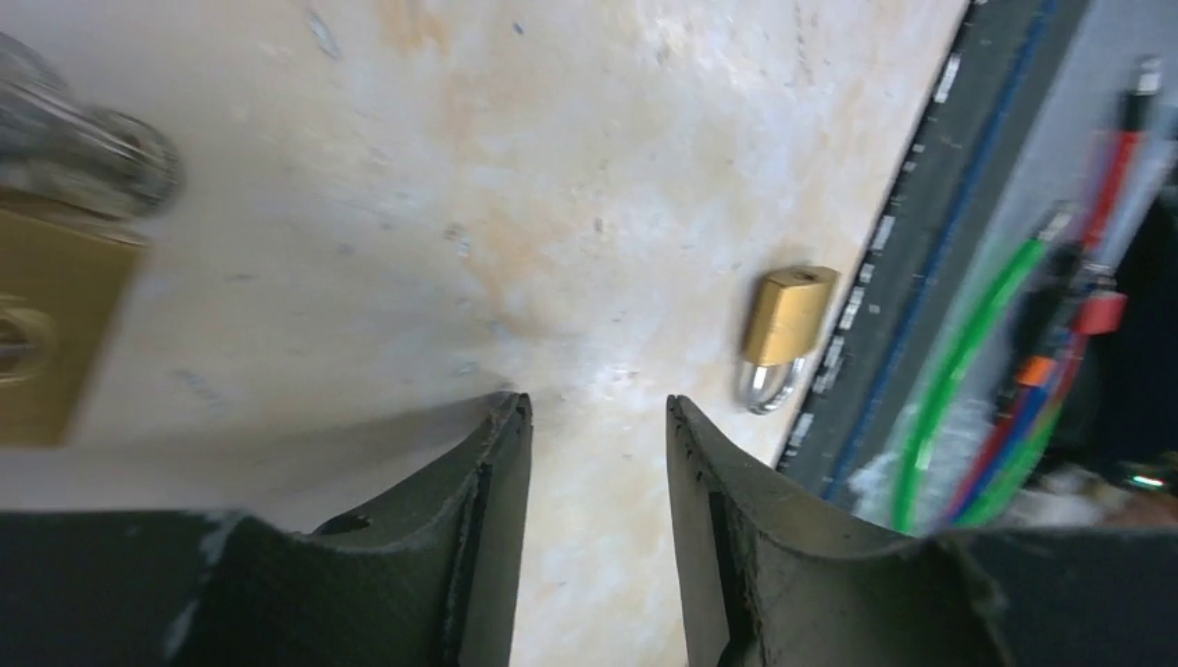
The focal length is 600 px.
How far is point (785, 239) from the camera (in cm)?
20.6
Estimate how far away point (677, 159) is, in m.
0.156
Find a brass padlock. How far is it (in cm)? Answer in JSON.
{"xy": [795, 291], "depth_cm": 20.4}
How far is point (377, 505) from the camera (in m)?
0.082
